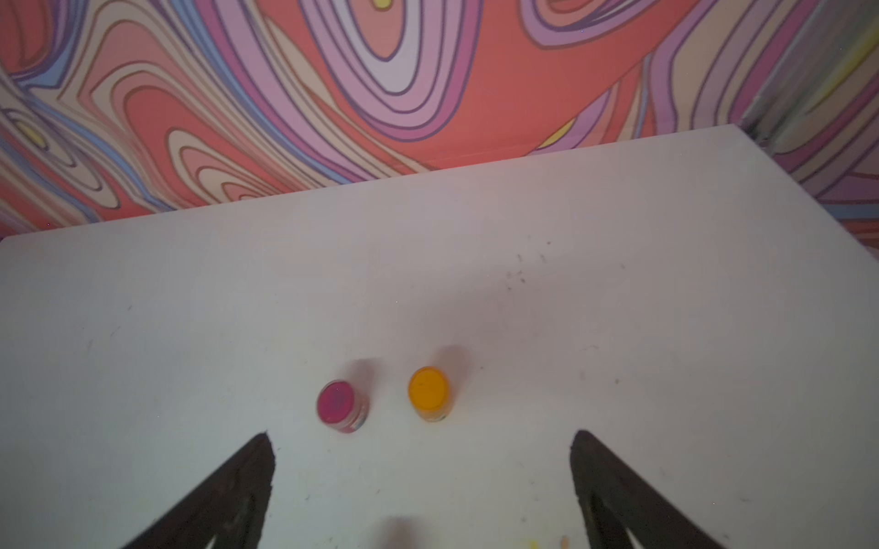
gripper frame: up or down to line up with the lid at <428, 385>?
Down.
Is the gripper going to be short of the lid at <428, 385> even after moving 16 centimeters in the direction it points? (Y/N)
N.
